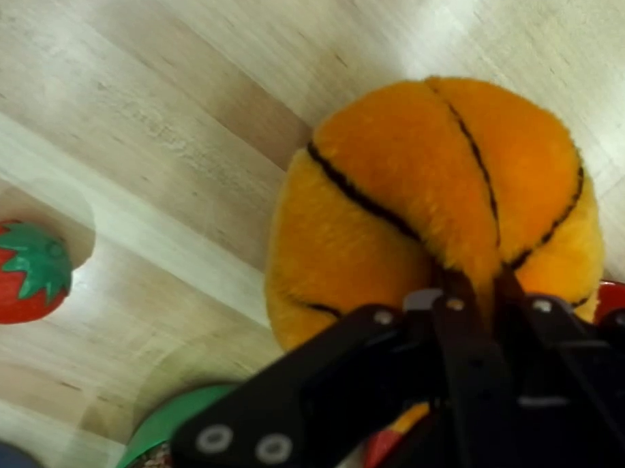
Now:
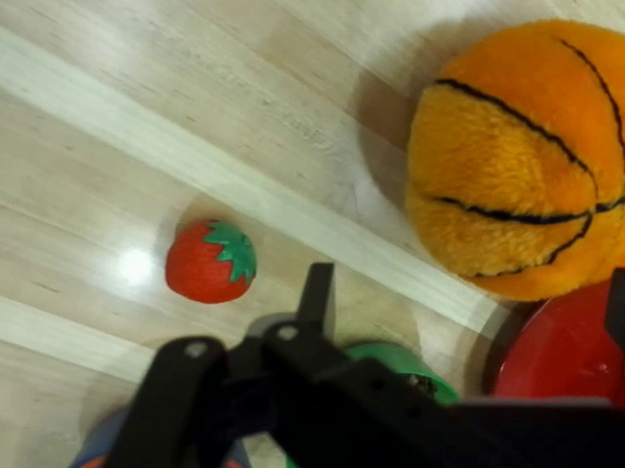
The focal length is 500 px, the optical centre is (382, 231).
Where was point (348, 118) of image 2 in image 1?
[207, 116]
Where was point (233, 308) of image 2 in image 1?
[52, 332]
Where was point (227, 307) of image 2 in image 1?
[43, 330]
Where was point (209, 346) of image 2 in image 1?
on the gripper
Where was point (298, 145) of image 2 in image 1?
[142, 141]
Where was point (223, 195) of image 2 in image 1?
[42, 192]
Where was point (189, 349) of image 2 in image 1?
on the gripper
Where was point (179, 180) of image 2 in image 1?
out of view
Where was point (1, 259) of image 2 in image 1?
out of view
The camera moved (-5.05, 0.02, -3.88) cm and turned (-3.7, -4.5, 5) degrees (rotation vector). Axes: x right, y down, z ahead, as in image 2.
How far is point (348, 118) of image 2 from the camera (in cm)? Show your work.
In image 1: (207, 116)
Lens distortion: small
Without the rotation = (207, 116) rotated by (3.7, 4.5, -5) degrees = (237, 99)
Parallax in x = 237 − 348 = -111 px
Pixels from centre = 237 − 382 = -145 px
Depth = (focal length × move right − pixels from centre × move ahead) / parallax = (500 × (-5.05) − (-145) × (-3.88)) / (-111) = (-2525 − 562.6) / (-111) = -3087.6 / (-111) = 27.8 cm
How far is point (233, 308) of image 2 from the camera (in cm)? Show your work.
In image 1: (52, 332)
Lens distortion: small
Without the rotation = (52, 332) rotated by (3.7, 4.5, -5) degrees = (117, 320)
Parallax in x = 117 − 233 = -116 px
Pixels from centre = 117 − 382 = -265 px
Depth = (focal length × move right − pixels from centre × move ahead) / parallax = (500 × (-5.05) − (-265) × (-3.88)) / (-116) = (-2525 − 1028.2) / (-116) = -3553.2 / (-116) = 30.6 cm
